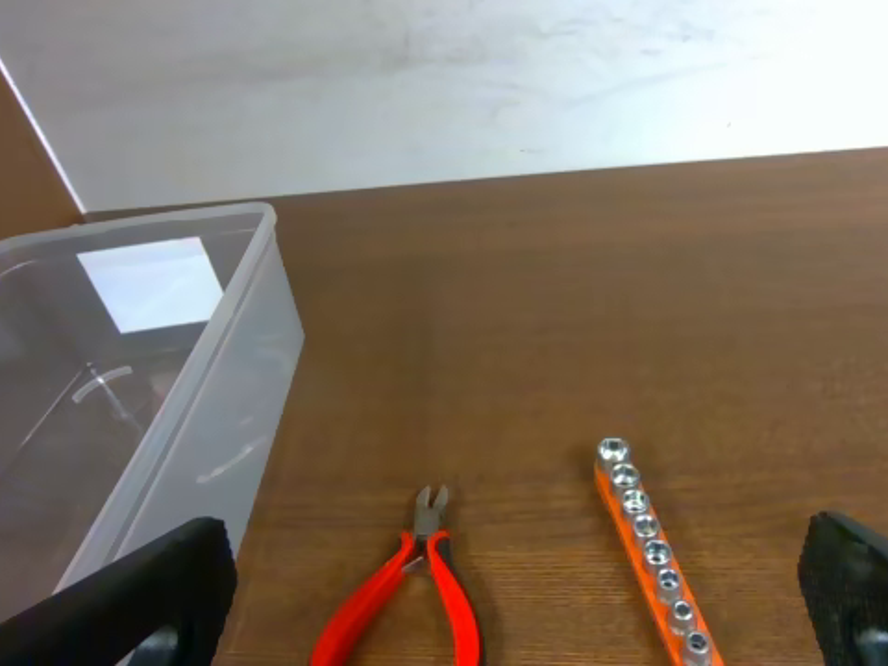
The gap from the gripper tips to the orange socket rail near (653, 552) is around 17.2 centimeters.
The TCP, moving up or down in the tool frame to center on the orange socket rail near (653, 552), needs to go 11.8 centimeters down.
